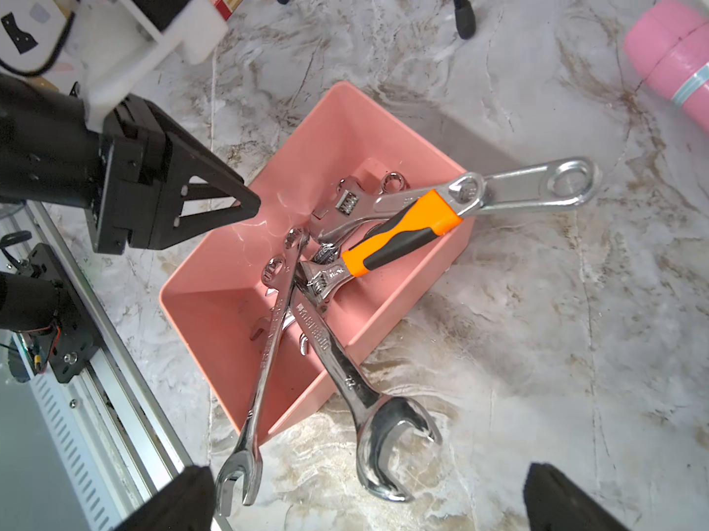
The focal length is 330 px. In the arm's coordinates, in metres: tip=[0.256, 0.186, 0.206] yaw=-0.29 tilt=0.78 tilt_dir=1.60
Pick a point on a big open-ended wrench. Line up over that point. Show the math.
Big open-ended wrench: pixel (345, 379)
Going straight down, the gripper lands at: (443, 423)
Offset right in the image ≈ -0.042 m
Offset up in the image ≈ 0.029 m
Image right, in the arm's axes = (cos(yaw), sin(yaw)) = (cos(-0.29), sin(-0.29)) = (0.958, -0.286)
Image up, in the arm's axes = (-sin(yaw), cos(yaw)) = (0.286, 0.958)
Move = offset right × image right + offset up × image up = -0.042 × (0.958, -0.286) + 0.029 × (0.286, 0.958) = (-0.032, 0.040) m
New position = tip + move = (0.256, 0.186) + (-0.032, 0.040) = (0.224, 0.226) m
Length of the move = √((-0.032)² + 0.040²) = 0.051 m
Already lined up (within 0.02 m)? 0.051 ≥ 0.02, so no
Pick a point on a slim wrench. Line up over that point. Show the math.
Slim wrench: pixel (264, 367)
Going straight down, the gripper lands at: (443, 423)
Offset right in the image ≈ -0.119 m
Offset up in the image ≈ 0.039 m
Image right, in the arm's axes = (cos(yaw), sin(yaw)) = (cos(-0.29), sin(-0.29)) = (0.958, -0.286)
Image up, in the arm's axes = (-sin(yaw), cos(yaw)) = (0.286, 0.958)
Move = offset right × image right + offset up × image up = -0.119 × (0.958, -0.286) + 0.039 × (0.286, 0.958) = (-0.103, 0.071) m
New position = tip + move = (0.256, 0.186) + (-0.103, 0.071) = (0.153, 0.257) m
Length of the move = √((-0.103)² + 0.071²) = 0.125 m
Already lined up (within 0.02 m)? 0.125 ≥ 0.02, so no
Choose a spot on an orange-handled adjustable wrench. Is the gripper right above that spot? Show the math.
Orange-handled adjustable wrench: pixel (397, 235)
Going straight down, the gripper lands at: (443, 423)
Offset right in the image ≈ -0.016 m
Offset up in the image ≈ 0.121 m
Image right, in the arm's axes = (cos(yaw), sin(yaw)) = (cos(-0.29), sin(-0.29)) = (0.958, -0.286)
Image up, in the arm's axes = (-sin(yaw), cos(yaw)) = (0.286, 0.958)
Move = offset right × image right + offset up × image up = -0.016 × (0.958, -0.286) + 0.121 × (0.286, 0.958) = (0.019, 0.120) m
New position = tip + move = (0.256, 0.186) + (0.019, 0.120) = (0.275, 0.306) m
Length of the move = √(0.019² + 0.120²) = 0.121 m
Lined up (within 0.02 m)? 0.121 ≥ 0.02, so no
